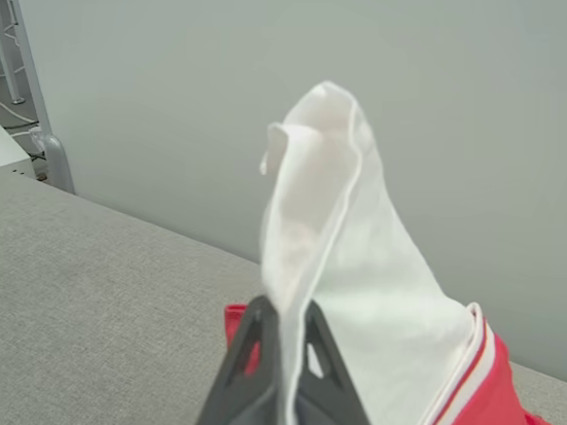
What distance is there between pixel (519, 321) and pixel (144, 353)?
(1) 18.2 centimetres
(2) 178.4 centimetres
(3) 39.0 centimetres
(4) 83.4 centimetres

3

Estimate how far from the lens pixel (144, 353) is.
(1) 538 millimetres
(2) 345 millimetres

2

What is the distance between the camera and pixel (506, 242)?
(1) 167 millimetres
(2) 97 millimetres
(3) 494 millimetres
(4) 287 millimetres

3

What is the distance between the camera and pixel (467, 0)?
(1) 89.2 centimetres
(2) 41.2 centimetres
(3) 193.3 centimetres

2

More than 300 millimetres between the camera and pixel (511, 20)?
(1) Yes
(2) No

1

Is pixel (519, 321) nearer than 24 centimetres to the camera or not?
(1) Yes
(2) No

2

